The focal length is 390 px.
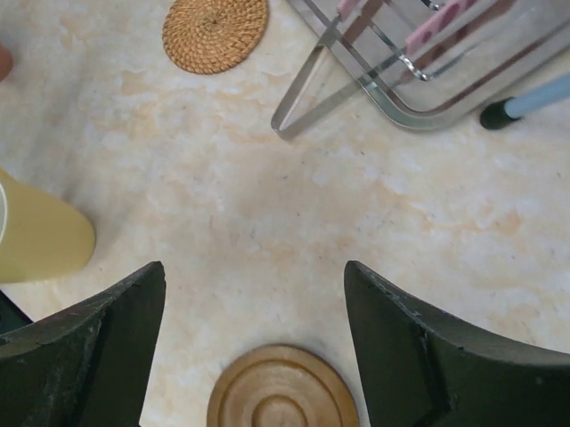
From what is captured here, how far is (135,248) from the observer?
13.20 inches

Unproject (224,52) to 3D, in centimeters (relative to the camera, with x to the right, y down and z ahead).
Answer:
(-5.6, -14.8, 35.3)

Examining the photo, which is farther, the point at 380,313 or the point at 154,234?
the point at 154,234

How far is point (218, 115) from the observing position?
1.133 ft

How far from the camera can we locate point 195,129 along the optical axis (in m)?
0.348

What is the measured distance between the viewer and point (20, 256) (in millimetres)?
261

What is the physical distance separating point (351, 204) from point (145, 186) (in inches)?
7.31

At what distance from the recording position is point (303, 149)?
1.046ft

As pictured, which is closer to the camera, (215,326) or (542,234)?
(542,234)

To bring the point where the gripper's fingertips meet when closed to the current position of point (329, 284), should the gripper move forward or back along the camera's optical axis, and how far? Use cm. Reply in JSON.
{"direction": "forward", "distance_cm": 14.2}

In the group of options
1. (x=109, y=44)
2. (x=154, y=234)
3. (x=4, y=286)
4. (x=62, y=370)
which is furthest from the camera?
(x=109, y=44)

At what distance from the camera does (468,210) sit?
28.0 centimetres

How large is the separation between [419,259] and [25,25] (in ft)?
1.642

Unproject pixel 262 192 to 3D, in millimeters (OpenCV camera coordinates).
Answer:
(-19, -17, 319)

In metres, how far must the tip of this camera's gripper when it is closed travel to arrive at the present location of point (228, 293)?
0.167

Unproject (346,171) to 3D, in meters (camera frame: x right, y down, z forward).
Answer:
(0.048, -0.033, 0.306)

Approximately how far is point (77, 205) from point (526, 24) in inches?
16.20

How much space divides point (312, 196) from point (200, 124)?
0.411 feet

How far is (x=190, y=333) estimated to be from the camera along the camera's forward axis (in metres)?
0.307

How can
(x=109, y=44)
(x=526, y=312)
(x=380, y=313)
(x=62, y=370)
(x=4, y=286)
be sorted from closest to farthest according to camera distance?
(x=62, y=370)
(x=380, y=313)
(x=526, y=312)
(x=4, y=286)
(x=109, y=44)

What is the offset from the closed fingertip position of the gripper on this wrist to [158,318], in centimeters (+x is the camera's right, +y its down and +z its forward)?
(-3.4, 1.6, -1.2)

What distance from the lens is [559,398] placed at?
49mm

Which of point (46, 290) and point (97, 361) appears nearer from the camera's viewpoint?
point (97, 361)

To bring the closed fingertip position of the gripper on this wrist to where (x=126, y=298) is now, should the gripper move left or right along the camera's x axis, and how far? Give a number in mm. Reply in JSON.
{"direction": "left", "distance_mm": 31}

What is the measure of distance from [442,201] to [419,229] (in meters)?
0.026

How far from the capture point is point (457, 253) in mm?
275
